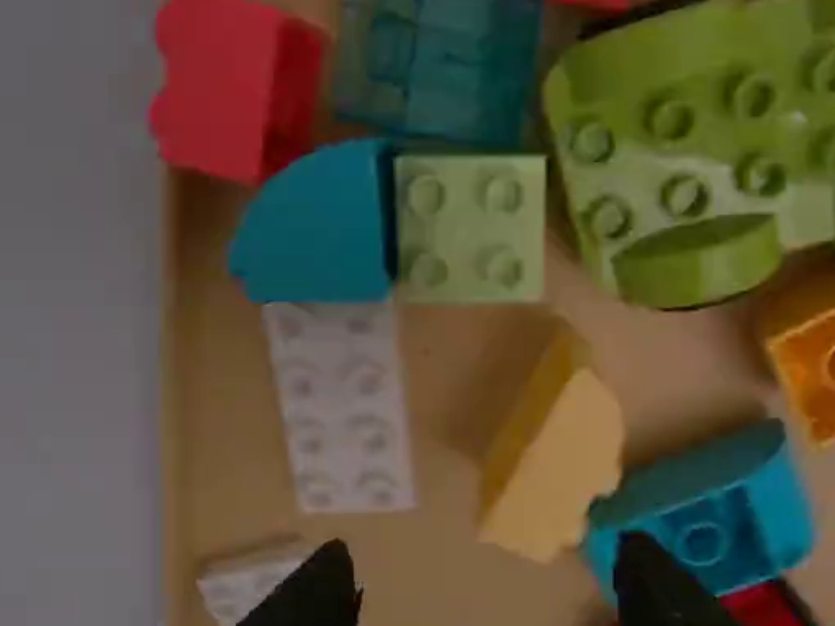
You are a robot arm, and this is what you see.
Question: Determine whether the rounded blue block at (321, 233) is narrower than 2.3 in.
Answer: Yes

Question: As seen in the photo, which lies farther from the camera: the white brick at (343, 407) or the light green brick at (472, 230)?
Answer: white brick

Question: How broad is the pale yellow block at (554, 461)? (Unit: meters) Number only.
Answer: 0.031

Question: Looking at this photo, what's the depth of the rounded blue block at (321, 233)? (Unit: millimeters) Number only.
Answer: 130

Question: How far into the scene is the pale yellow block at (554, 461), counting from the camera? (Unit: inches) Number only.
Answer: 5.7

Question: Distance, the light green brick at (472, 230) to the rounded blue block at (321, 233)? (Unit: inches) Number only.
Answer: 1.3

